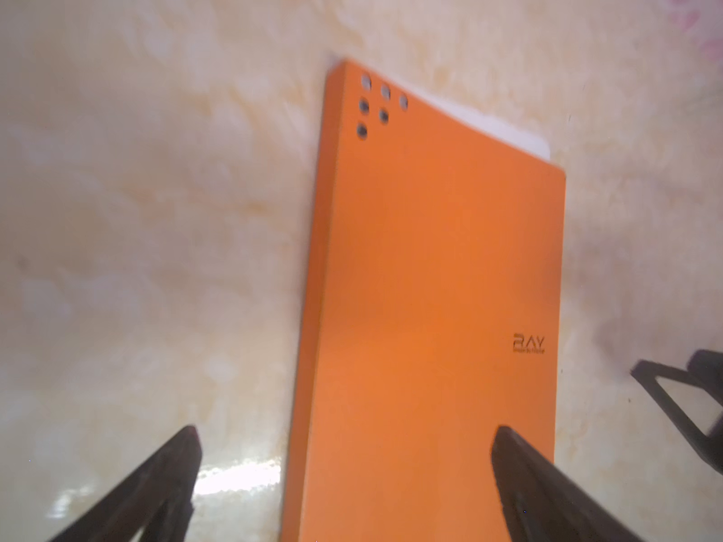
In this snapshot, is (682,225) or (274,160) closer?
(274,160)

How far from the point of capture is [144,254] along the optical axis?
0.143m

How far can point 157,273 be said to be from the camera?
145 millimetres

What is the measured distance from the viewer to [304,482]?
15.5cm

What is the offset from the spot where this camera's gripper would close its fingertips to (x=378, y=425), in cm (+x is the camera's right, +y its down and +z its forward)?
(1.6, 3.4, 8.5)

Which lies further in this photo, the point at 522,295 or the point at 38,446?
the point at 522,295

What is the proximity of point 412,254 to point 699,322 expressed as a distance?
19.06 inches

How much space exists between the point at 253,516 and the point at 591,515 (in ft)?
0.533

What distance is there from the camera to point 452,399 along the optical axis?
0.210 metres

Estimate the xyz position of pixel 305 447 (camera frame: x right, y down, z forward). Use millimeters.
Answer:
(-30, 86, 157)

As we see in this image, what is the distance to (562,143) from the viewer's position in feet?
1.017

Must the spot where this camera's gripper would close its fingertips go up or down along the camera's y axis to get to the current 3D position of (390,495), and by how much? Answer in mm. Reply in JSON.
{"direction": "down", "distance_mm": 74}

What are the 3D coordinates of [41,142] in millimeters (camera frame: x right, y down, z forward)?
(-144, -54, 127)

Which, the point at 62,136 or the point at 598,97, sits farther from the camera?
the point at 598,97

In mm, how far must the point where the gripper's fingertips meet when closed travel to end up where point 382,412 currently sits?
93

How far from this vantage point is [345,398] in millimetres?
168

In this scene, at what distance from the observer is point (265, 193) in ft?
0.563

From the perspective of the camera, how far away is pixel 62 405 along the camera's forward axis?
127mm

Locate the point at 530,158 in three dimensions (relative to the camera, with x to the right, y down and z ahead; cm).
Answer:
(14.3, -9.0, 26.8)

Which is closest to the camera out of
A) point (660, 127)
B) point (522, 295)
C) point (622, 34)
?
point (522, 295)

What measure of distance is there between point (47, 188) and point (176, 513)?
0.462ft

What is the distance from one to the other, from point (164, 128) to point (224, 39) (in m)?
0.061

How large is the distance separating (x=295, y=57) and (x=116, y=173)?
12.1cm

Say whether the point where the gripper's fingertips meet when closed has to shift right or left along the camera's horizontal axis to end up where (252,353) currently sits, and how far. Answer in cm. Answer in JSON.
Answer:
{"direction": "left", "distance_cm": 5.4}

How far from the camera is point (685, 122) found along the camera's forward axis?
444 mm

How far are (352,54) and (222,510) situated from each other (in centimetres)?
26.8

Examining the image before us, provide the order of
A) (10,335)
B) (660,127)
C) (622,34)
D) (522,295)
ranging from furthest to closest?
(660,127) → (622,34) → (522,295) → (10,335)
